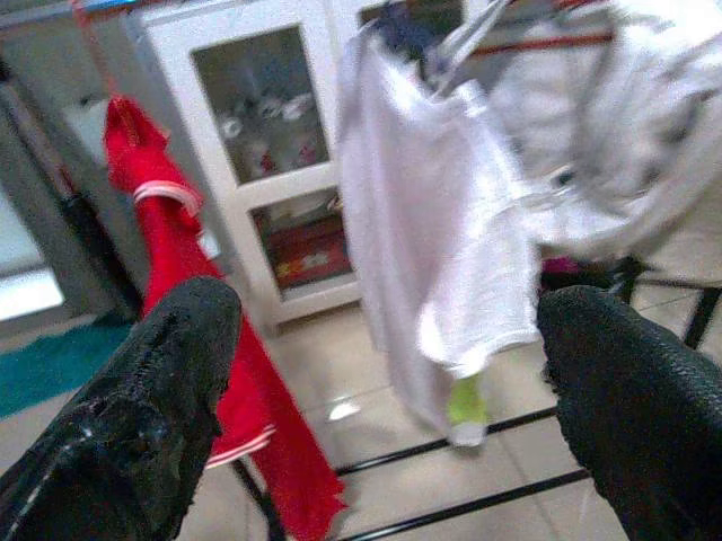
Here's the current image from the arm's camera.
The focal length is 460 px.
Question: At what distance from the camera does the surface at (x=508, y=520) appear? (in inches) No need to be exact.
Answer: The camera is 33 in from the surface at (x=508, y=520).

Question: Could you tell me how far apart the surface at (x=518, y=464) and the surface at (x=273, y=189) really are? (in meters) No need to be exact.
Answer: I'd say 0.81 m.

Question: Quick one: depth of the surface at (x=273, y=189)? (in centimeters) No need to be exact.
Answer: Estimated at 111 cm.

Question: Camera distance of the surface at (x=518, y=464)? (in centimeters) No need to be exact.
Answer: Roughly 90 cm.

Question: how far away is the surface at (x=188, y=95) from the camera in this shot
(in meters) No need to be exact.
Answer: Looks like 0.96 m.

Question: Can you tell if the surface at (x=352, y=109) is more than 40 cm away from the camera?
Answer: yes

